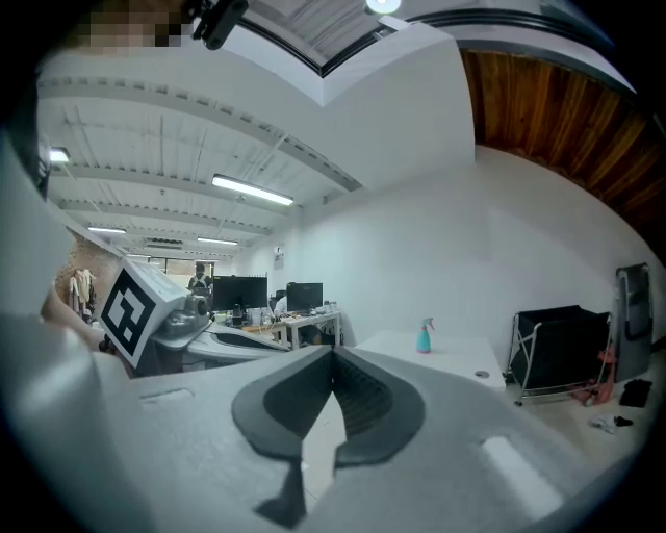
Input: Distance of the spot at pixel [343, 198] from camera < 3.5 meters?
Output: Yes.
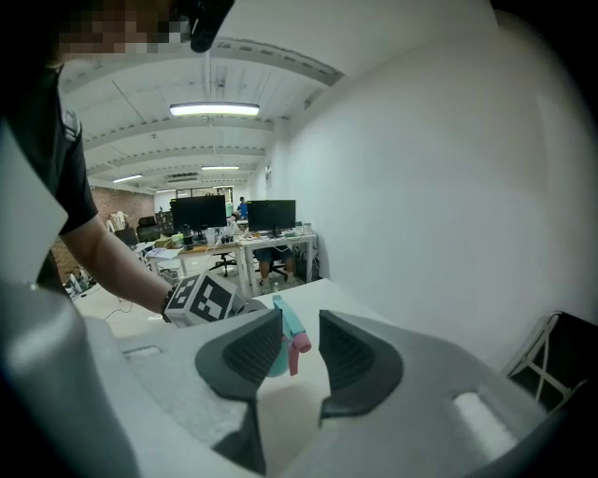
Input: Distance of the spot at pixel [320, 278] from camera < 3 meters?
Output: Yes.
